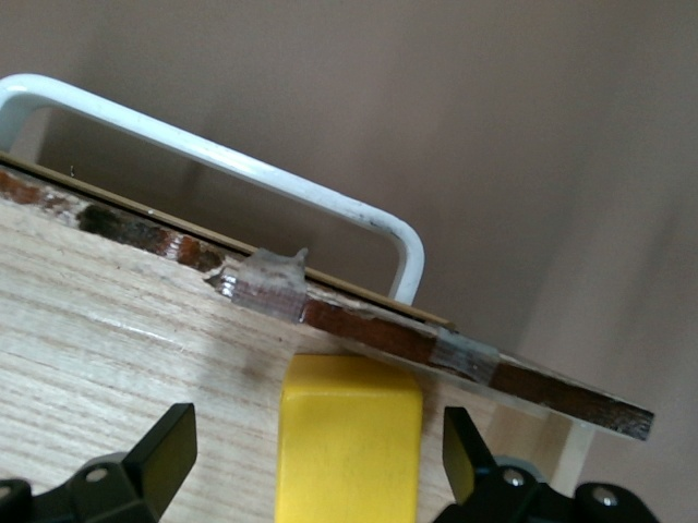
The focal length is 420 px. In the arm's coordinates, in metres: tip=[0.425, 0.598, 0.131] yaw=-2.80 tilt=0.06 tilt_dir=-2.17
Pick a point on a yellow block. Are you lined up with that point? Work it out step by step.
Yellow block: pixel (349, 437)
Spot straight below the gripper: (323, 416)
Offset right in the image: about 0.010 m
Offset up in the image: about 0.001 m
Image right, in the arm's axes = (cos(yaw), sin(yaw)) = (cos(-2.80), sin(-2.80)) = (-0.942, -0.335)
Image up, in the arm's axes = (-sin(yaw), cos(yaw)) = (0.335, -0.942)
Move = offset right * image right + offset up * image up = 0.010 * (-0.942, -0.335) + 0.001 * (0.335, -0.942) = (-0.009, -0.004) m
Goal = tip + move = (0.425, 0.598) + (-0.009, -0.004) = (0.416, 0.594) m
Length of the move = sqrt((-0.009)^2 + (-0.004)^2) = 0.010 m
Lined up (within 0.02 m)? 0.010 < 0.02, so yes
